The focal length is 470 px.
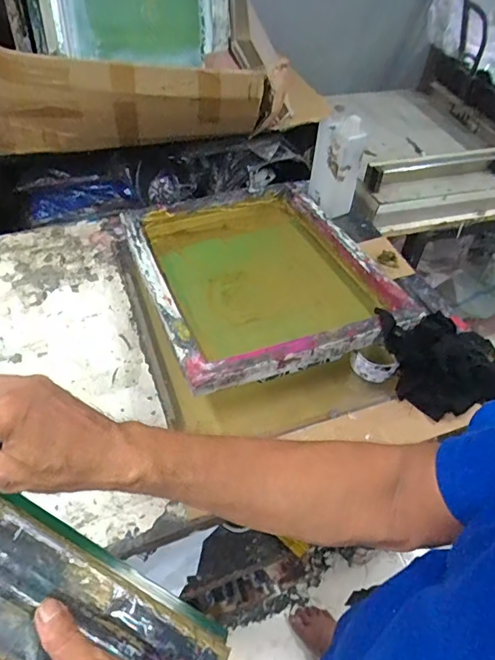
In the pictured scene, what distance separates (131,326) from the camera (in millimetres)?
832

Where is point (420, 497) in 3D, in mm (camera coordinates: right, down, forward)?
(134, 130, 363)

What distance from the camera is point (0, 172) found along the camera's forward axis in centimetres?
113.1

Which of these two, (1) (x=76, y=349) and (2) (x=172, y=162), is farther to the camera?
(2) (x=172, y=162)

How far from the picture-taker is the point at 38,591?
33.0 centimetres

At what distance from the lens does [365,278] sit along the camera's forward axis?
2.803 feet

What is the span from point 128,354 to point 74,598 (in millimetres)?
485

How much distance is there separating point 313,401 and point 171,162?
0.765m

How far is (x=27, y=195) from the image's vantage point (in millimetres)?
1183

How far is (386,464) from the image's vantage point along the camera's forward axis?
14.49 inches

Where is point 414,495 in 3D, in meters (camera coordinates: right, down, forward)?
(0.130, 0.129, 0.363)

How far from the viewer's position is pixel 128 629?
1.137 ft

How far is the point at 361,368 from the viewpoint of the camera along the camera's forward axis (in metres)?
0.765

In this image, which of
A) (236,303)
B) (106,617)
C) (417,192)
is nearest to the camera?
(106,617)

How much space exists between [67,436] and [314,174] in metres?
0.868

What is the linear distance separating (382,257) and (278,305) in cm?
27.1

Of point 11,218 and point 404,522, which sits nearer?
point 404,522

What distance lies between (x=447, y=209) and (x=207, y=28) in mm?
693

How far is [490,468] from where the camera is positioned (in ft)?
1.016

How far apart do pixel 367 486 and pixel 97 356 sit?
1.832 ft

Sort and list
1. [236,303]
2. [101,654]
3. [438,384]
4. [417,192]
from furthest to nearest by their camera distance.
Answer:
[417,192] → [236,303] → [438,384] → [101,654]

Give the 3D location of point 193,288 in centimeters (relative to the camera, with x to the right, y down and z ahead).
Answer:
(-9.8, -7.6, 84.7)

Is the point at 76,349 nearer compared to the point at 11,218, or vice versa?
the point at 76,349
